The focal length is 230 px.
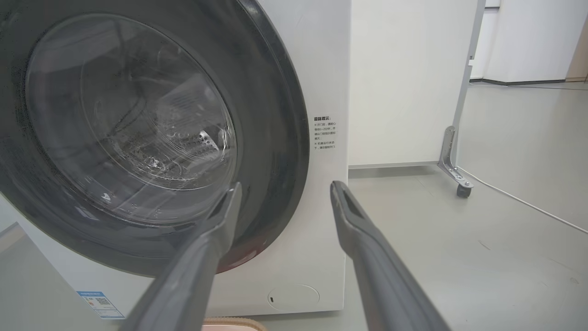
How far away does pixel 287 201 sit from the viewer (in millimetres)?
324

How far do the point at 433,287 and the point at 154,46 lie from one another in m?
0.71

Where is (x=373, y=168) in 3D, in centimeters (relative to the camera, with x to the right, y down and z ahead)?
(37.1, -6.4, 105.9)

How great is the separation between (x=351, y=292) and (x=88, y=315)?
2.275ft

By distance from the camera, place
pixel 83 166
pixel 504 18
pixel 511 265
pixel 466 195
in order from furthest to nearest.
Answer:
pixel 504 18
pixel 466 195
pixel 511 265
pixel 83 166

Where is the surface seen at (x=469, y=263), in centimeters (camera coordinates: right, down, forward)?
(46.8, 21.7, 59.3)

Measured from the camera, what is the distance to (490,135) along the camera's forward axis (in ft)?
4.41

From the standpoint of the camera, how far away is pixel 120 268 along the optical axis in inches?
14.48

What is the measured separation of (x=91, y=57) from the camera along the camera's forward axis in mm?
266

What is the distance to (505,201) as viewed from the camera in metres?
0.80

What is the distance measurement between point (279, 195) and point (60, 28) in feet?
1.03

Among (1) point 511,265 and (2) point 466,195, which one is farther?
(2) point 466,195

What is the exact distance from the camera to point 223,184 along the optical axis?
13.48 inches

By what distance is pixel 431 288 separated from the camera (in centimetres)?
54.5

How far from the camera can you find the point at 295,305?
1.573 feet

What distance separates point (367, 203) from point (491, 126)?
1.27 meters

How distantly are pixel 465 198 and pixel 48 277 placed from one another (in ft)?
4.84

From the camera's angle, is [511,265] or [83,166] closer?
[83,166]

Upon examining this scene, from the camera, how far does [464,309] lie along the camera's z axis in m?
0.49

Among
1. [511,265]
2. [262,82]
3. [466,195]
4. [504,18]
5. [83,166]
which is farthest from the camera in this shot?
[504,18]

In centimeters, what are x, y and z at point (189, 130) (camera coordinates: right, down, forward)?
(-15.2, -7.6, 33.0)

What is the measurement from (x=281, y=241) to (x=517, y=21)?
353.9 centimetres

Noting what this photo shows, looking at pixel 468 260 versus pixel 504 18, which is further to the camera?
pixel 504 18
